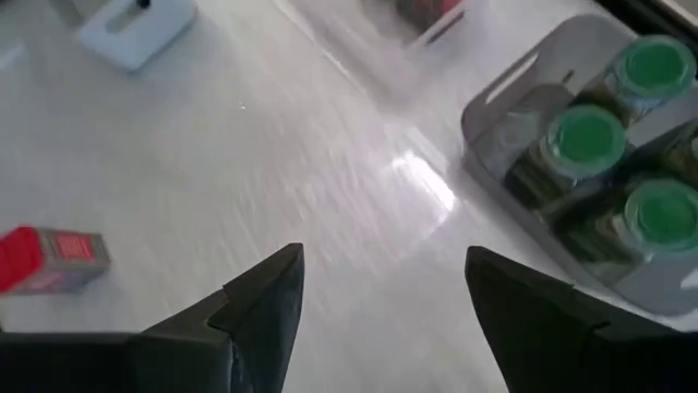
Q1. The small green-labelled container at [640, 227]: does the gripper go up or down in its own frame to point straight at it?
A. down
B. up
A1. A

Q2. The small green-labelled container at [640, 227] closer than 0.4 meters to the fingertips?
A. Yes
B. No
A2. A

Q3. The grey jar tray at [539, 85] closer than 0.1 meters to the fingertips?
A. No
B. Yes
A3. A

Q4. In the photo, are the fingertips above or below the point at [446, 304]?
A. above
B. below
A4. A

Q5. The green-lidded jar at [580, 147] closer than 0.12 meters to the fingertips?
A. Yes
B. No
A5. B

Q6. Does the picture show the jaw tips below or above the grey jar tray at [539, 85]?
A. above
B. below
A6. B

